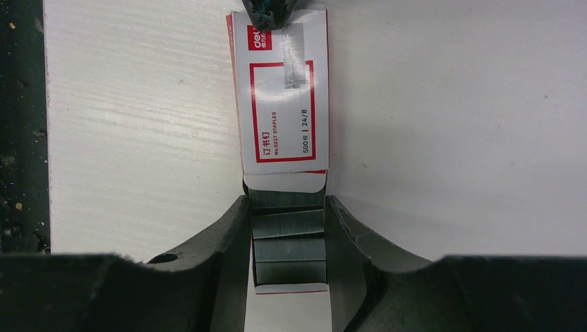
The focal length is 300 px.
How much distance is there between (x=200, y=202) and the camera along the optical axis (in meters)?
0.15

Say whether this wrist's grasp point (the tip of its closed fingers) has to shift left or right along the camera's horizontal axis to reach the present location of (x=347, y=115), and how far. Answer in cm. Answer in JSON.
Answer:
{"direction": "right", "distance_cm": 2.8}

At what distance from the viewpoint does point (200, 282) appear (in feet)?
0.19

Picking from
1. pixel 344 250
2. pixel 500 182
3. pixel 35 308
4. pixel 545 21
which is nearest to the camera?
pixel 35 308

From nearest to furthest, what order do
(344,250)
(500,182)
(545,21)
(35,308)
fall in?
(35,308)
(344,250)
(545,21)
(500,182)

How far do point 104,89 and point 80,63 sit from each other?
14mm

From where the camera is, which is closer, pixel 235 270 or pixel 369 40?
pixel 235 270

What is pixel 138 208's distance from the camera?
15.2cm

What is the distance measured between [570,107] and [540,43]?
0.118 feet

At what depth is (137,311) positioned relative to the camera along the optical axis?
41 mm

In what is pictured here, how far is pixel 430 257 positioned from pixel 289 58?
5.17 inches

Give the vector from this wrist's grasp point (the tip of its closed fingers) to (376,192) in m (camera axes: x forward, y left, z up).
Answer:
(0.003, -0.045, 0.004)

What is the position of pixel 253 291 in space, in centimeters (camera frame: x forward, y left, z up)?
(17.0, 2.2, -7.1)

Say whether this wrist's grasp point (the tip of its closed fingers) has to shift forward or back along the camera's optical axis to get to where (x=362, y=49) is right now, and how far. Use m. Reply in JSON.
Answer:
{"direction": "back", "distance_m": 0.018}

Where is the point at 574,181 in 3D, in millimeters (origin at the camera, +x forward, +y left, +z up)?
(154, -147, -8)

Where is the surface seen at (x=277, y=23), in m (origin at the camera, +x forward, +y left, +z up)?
(0.115, 0.005, 0.056)

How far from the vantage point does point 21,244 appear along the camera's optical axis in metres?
0.17

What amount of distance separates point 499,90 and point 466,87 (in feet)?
0.05

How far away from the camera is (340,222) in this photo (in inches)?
4.07

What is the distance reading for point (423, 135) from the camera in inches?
5.68

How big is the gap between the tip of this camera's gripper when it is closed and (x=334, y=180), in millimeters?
25

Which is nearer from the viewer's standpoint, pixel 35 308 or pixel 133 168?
pixel 35 308

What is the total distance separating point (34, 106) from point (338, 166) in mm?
157

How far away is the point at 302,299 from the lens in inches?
6.80

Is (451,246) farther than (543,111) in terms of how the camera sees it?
Yes

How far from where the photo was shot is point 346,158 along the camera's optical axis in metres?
0.15

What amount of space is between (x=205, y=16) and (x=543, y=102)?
160 mm
